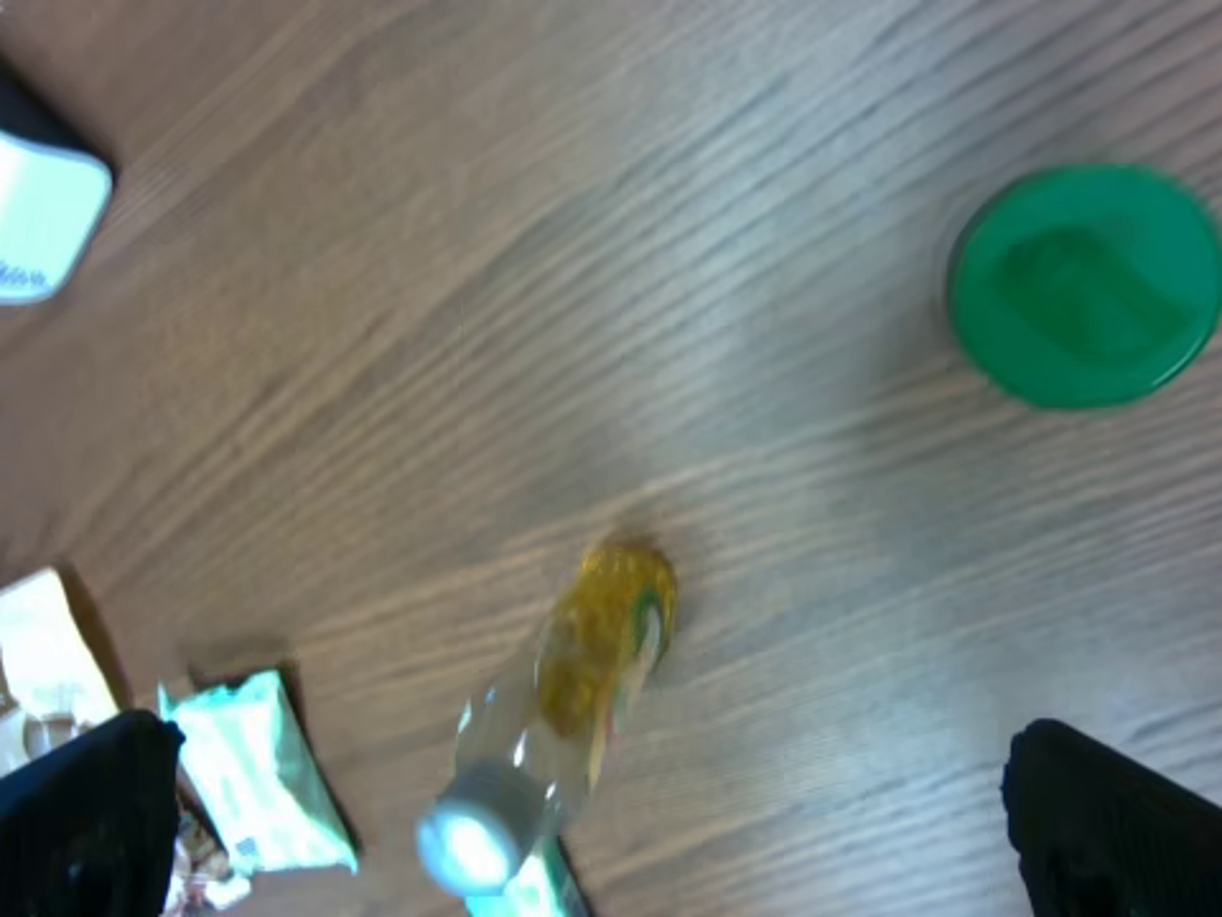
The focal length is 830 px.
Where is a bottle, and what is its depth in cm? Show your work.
Pixel: (538, 724)
Endpoints: (484, 685), (604, 747)
Apparent size = √((604 - 484)² + (747 - 685)²) = 135 px
True size ≈ 4.4 cm
Distance = focal length · true size / apparent size = 830 · 4.4 / 135 = 27.1 cm
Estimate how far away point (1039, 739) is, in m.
0.09
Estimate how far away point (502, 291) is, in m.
0.35
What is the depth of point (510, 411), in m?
0.37
